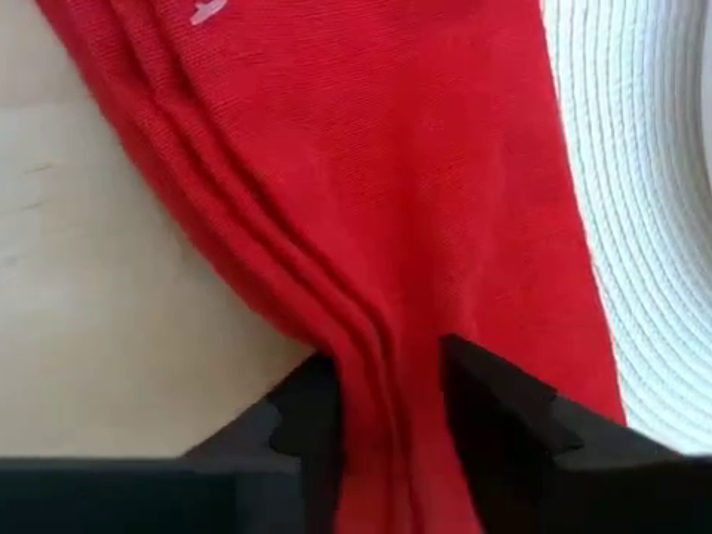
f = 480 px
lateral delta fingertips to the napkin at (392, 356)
left: 0.1 cm

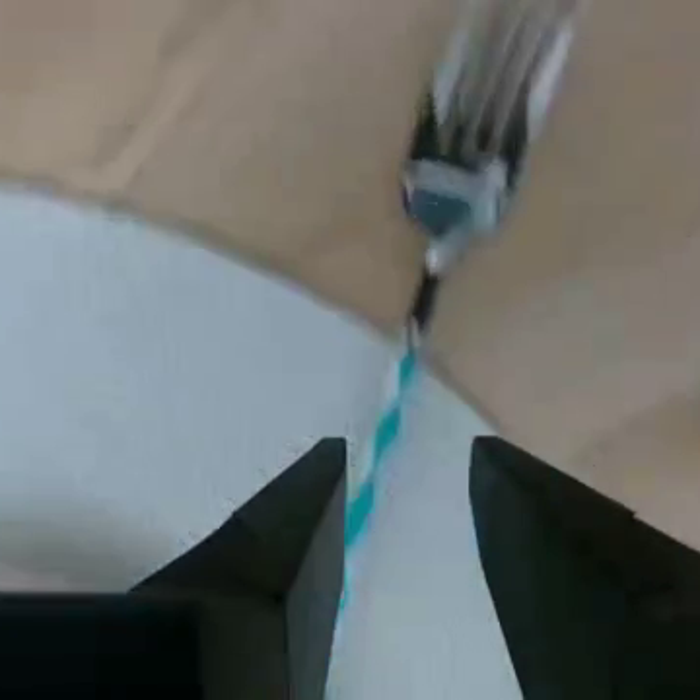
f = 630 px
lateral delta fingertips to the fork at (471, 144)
right: 1.5 cm

